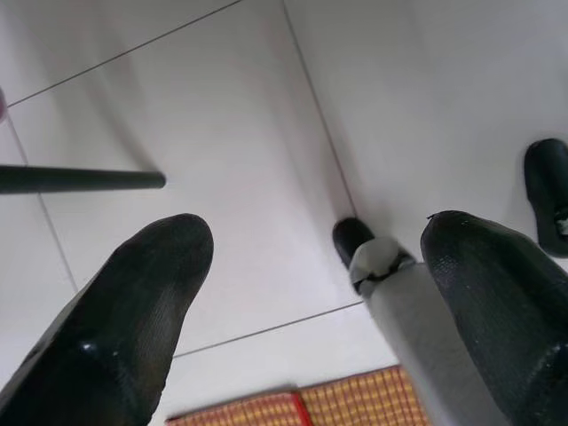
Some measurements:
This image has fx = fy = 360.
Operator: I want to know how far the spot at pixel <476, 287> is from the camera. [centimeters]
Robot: Roughly 7 cm.
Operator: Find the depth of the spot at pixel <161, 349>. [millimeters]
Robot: Roughly 69 mm.
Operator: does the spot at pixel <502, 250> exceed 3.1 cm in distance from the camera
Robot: Yes.
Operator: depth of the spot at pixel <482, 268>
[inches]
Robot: Roughly 3 in.
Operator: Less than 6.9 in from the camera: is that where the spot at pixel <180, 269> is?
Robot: Yes.
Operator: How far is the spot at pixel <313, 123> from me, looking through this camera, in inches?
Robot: Roughly 24 in.
